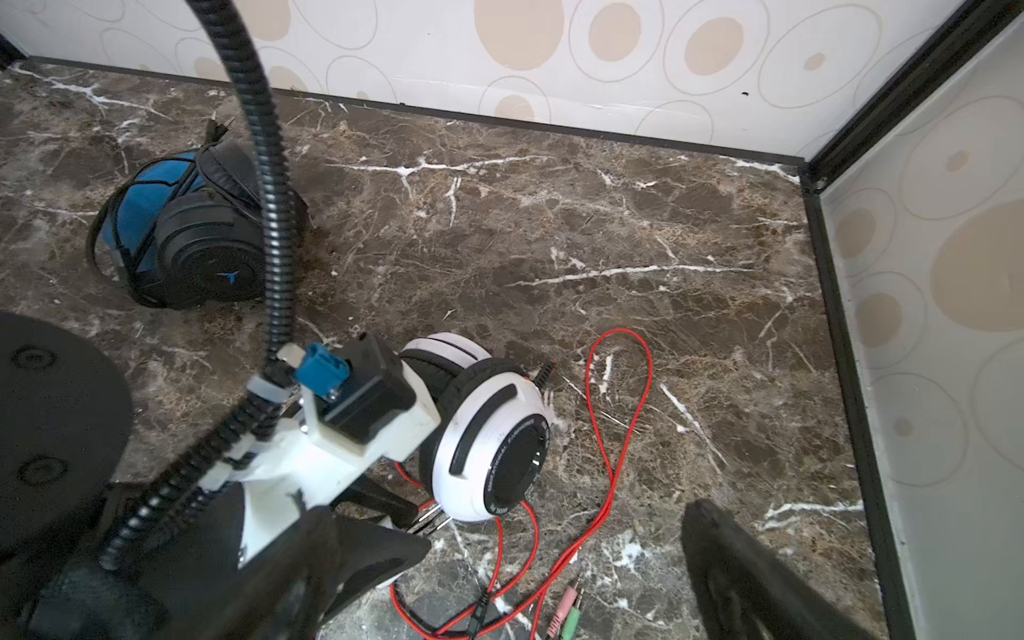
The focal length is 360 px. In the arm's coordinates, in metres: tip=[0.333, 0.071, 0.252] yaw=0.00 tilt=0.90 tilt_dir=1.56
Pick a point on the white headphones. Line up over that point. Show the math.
White headphones: pixel (481, 456)
Spot straight below the gripper: (506, 503)
Offset right in the image ≈ -0.015 m
Offset up in the image ≈ 0.025 m
Image right, in the arm's axes = (cos(yaw), sin(yaw)) = (cos(0.00), sin(0.00)) = (1.000, 0.000)
Image up, in the arm's axes = (-sin(yaw), cos(yaw)) = (0.000, 1.000)
Move = offset right * image right + offset up * image up = -0.015 * (1.000, 0.000) + 0.025 * (0.000, 1.000) = (-0.015, 0.025) m
Goal = tip + move = (0.333, 0.071) + (-0.015, 0.025) = (0.318, 0.096) m
Length of the move = sqrt((-0.015)^2 + 0.025^2) = 0.029 m
Lined up before the move (within 0.02 m)? 0.029 >= 0.02, so no
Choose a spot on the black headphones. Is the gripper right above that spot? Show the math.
Black headphones: pixel (179, 223)
Spot straight below the gripper: (506, 503)
Offset right in the image ≈ -0.272 m
Offset up in the image ≈ 0.200 m
Image right, in the arm's axes = (cos(yaw), sin(yaw)) = (cos(0.00), sin(0.00)) = (1.000, 0.000)
Image up, in the arm's axes = (-sin(yaw), cos(yaw)) = (0.000, 1.000)
Move = offset right * image right + offset up * image up = -0.272 * (1.000, 0.000) + 0.200 * (0.000, 1.000) = (-0.272, 0.200) m
Goal = tip + move = (0.333, 0.071) + (-0.272, 0.200) = (0.061, 0.271) m
Length of the move = sqrt((-0.272)^2 + 0.200^2) = 0.338 m
Lined up (within 0.02 m)? 0.338 >= 0.02, so no
